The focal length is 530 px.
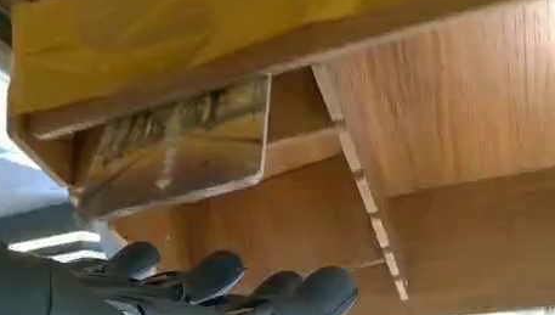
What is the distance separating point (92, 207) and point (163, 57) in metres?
0.044

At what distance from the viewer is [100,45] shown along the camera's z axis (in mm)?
146

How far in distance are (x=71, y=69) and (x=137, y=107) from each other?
26 mm

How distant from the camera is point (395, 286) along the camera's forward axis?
23.0cm

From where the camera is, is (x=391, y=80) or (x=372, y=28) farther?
(x=391, y=80)

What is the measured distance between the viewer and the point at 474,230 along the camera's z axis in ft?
0.742

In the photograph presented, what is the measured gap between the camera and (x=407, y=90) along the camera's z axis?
7.50 inches

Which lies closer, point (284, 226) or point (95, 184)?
point (95, 184)

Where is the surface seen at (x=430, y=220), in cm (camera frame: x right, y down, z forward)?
(6.4, 2.7, 23.3)

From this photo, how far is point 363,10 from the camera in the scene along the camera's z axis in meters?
0.124

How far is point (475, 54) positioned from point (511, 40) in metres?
0.011

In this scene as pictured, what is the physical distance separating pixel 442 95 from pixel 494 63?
0.020 meters

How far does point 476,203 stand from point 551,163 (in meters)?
0.032

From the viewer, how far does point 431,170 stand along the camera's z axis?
0.746 ft

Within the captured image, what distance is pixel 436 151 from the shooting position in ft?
0.715

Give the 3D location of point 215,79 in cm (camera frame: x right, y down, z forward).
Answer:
(-1.6, -2.0, 13.2)

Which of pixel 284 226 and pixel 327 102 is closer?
pixel 327 102

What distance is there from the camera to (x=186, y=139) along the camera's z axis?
126 millimetres

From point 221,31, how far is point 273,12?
0.047ft

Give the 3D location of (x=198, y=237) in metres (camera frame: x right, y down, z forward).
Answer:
(-0.037, 0.037, 0.241)

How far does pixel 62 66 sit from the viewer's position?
14.7 centimetres
